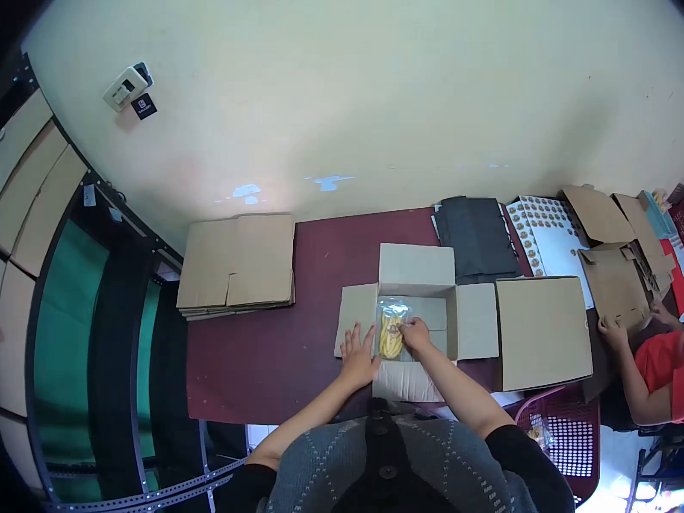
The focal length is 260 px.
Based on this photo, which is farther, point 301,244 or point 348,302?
point 301,244

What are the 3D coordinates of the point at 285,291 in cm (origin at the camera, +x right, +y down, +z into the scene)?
(-15.2, 9.3, 68.5)

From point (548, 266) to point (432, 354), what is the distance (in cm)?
58.7

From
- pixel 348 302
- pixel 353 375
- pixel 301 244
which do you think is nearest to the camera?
pixel 353 375

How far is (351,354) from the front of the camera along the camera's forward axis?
552 mm

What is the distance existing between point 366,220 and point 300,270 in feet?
0.903

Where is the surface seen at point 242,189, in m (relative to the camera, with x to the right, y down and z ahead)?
(-0.308, -0.206, 0.750)

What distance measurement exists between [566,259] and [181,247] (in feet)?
4.596

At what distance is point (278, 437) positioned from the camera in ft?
1.177

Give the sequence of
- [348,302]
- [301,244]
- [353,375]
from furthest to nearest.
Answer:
[301,244]
[348,302]
[353,375]

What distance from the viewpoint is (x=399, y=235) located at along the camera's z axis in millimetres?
825

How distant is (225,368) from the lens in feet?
2.223

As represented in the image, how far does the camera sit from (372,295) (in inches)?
25.40

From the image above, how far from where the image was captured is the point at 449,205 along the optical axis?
33.31 inches

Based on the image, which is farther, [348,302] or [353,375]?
[348,302]

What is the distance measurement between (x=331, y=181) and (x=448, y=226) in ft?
1.336

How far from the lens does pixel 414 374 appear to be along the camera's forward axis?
547 millimetres

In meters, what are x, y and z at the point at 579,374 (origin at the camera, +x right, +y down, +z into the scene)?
(0.626, 0.317, 0.426)

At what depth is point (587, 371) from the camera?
419 millimetres

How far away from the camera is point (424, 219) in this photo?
85.5cm

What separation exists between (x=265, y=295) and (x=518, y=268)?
0.777 meters

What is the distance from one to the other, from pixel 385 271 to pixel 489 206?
1.560ft
